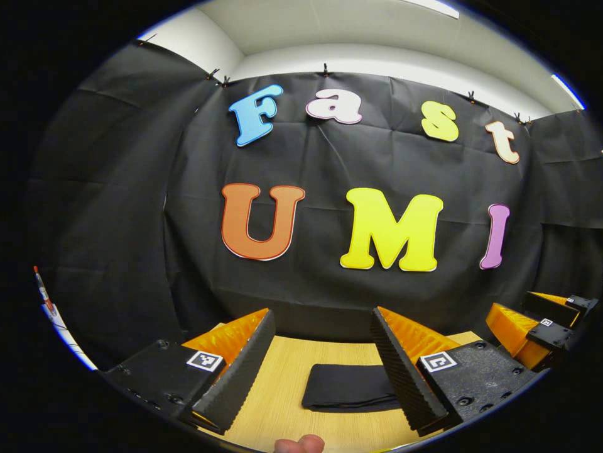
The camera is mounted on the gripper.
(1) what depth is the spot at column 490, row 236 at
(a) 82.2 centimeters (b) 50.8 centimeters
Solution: (b) 50.8 centimeters
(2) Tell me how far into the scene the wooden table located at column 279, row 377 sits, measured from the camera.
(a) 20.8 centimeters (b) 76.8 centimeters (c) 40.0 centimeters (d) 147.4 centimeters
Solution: (c) 40.0 centimeters
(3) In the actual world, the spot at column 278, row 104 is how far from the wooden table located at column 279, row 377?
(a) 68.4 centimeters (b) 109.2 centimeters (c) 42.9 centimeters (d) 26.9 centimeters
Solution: (b) 109.2 centimeters
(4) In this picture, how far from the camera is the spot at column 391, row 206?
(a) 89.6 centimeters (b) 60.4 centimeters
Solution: (b) 60.4 centimeters
